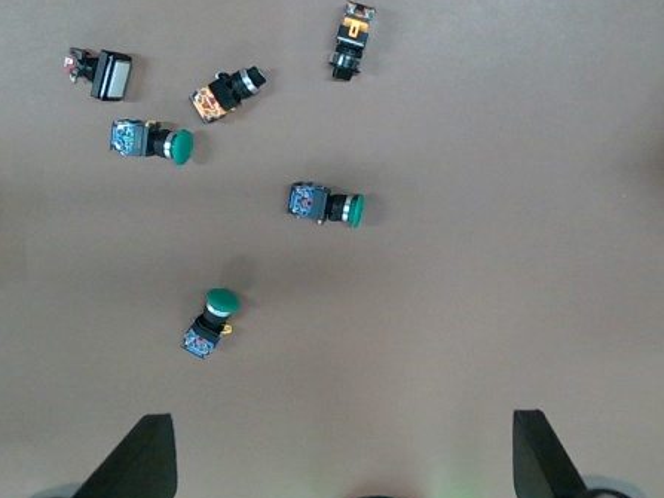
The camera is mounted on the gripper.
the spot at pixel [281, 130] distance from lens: 62.5 cm.
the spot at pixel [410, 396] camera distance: 70.1 cm.
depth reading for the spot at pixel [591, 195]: 60.8 cm.
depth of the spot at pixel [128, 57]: 61.3 cm.
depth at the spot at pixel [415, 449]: 72.2 cm.
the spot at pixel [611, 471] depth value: 70.2 cm.
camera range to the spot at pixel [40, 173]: 66.9 cm.
